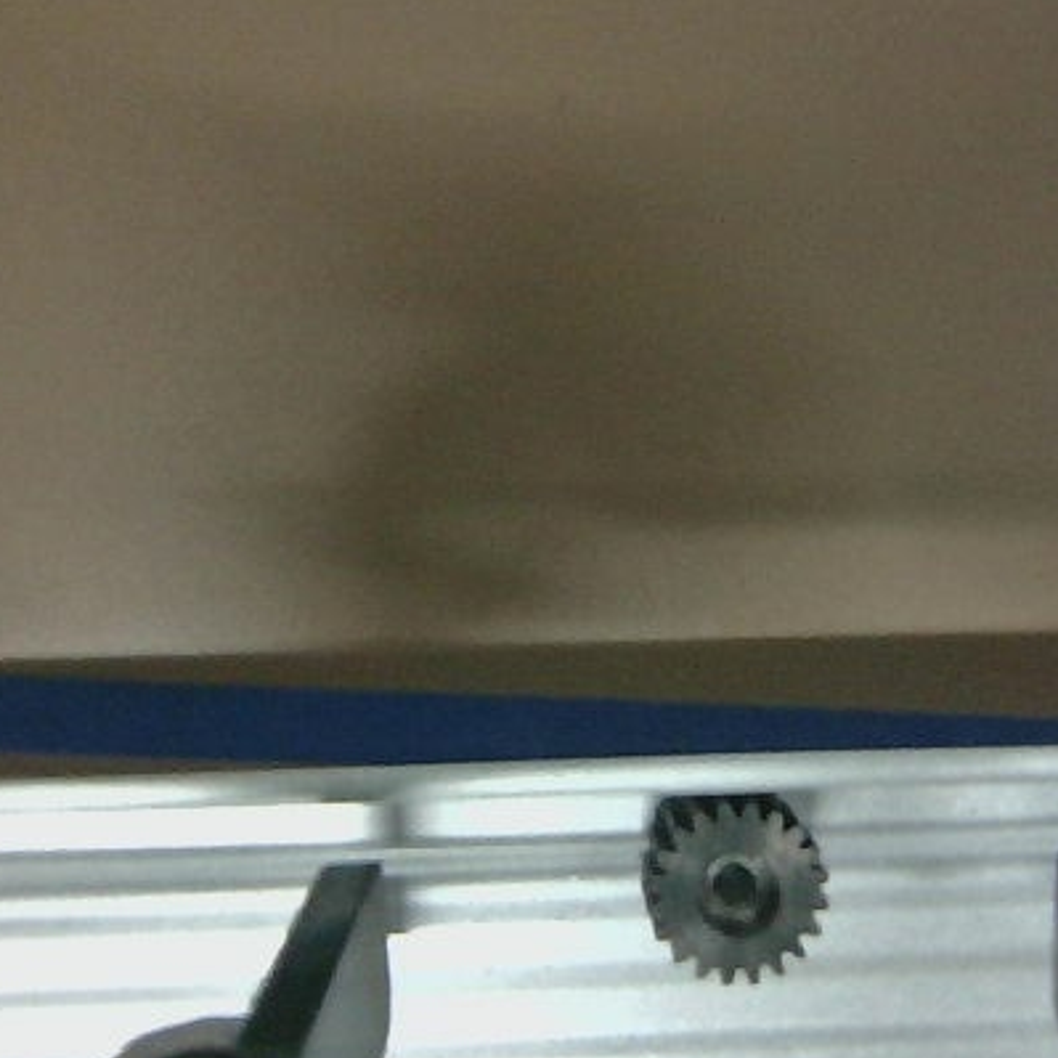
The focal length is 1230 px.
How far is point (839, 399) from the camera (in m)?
0.15
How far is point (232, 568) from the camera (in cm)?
14.7
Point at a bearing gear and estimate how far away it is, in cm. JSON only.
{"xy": [733, 873], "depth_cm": 14.5}
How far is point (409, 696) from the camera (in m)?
0.15
